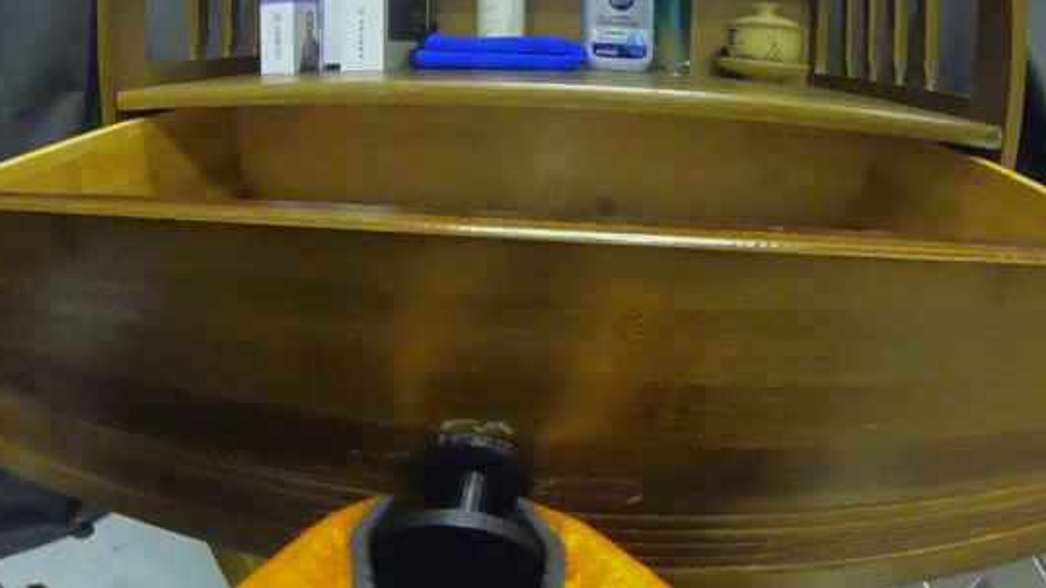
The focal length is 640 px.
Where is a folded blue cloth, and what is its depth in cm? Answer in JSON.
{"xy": [499, 51], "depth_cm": 47.3}
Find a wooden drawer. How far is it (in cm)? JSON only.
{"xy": [554, 359], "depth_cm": 14.1}
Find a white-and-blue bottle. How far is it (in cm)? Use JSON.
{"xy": [618, 8], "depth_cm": 49.3}
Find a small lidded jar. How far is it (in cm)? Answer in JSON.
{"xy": [766, 41], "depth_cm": 49.1}
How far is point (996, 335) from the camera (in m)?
0.12
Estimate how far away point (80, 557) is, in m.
0.80
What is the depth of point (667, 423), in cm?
14.4
